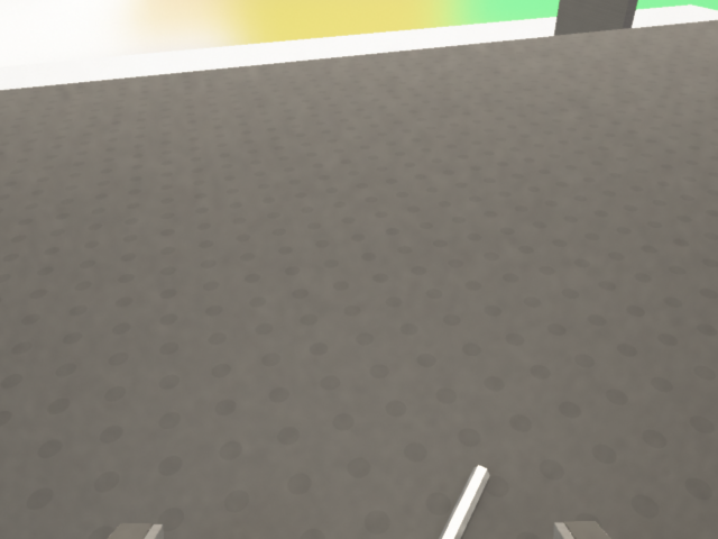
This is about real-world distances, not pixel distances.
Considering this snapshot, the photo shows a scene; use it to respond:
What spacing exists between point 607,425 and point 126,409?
151 millimetres

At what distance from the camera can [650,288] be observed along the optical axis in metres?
0.22

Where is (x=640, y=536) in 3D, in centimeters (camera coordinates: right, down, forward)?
(7.1, 6.7, 13.9)

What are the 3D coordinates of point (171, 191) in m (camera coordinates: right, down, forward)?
(-0.103, -0.043, 0.307)

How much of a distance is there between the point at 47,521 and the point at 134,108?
0.35 m

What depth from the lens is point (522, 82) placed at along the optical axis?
1.491 ft

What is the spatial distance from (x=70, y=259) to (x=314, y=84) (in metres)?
0.28

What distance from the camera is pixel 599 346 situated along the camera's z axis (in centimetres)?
19.6

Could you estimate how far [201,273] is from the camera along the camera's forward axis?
241 mm

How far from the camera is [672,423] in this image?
16.7 cm

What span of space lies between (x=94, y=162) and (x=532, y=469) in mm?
308

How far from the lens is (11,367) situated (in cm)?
19.7

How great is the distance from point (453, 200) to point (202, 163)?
0.508 ft

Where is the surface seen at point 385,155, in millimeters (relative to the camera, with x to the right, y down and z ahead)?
(16, -70, 340)

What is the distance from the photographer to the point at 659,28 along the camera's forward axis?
1.979 feet

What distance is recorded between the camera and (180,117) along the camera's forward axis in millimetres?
407

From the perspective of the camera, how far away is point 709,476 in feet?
0.50

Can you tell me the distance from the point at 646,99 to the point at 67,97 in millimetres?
454
